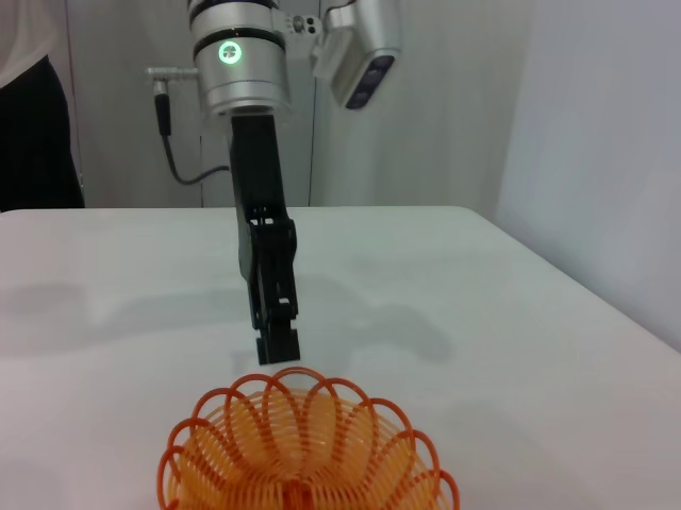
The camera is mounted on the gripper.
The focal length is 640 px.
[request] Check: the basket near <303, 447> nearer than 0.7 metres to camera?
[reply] yep
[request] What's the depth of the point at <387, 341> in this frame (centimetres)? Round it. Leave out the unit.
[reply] 55
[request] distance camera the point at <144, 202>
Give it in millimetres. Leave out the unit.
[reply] 1782
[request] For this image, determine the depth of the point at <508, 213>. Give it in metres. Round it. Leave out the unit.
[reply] 0.88
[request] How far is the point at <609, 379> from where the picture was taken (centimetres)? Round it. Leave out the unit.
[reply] 53
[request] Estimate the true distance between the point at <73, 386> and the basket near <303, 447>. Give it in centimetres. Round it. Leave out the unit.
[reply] 18
